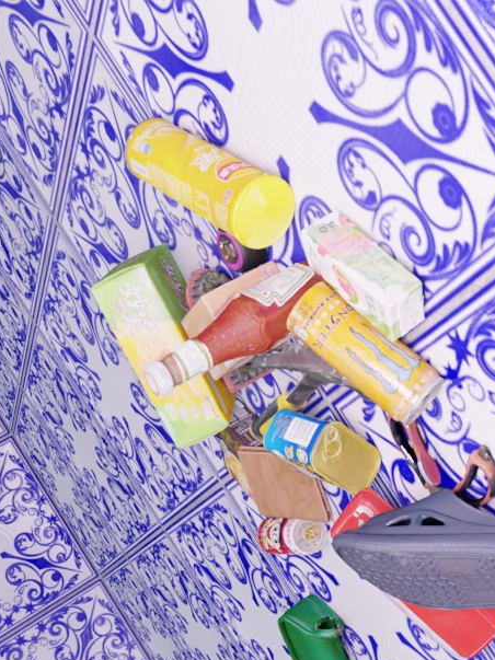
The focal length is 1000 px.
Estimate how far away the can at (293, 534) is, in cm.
134.8
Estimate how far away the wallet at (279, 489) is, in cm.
125.5
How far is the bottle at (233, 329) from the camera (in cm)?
95.0
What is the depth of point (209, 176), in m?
0.976
